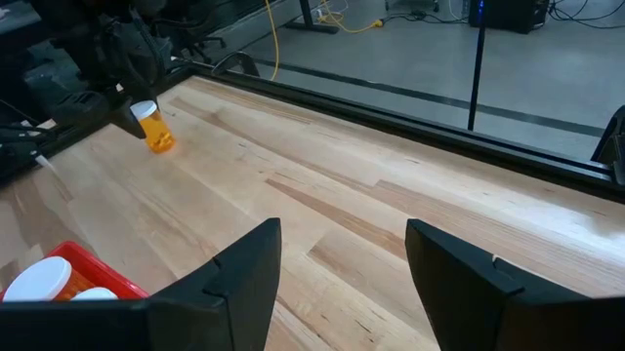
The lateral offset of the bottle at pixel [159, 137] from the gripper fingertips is 0.245 m to the left.
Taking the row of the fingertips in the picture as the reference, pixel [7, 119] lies above it.
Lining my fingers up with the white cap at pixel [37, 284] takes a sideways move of 0.224 m to the left.
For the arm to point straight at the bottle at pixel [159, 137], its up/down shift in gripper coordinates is 0.055 m down.
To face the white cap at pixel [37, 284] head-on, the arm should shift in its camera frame down.
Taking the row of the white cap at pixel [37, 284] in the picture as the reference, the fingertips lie above it.
